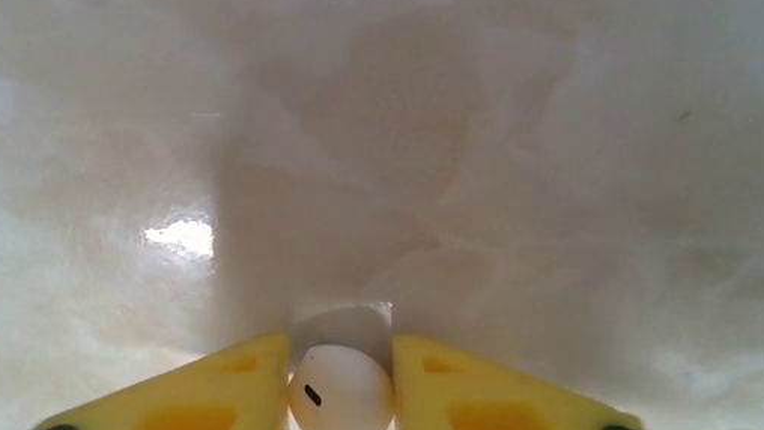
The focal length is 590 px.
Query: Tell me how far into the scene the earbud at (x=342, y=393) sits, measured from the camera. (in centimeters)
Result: 8.8
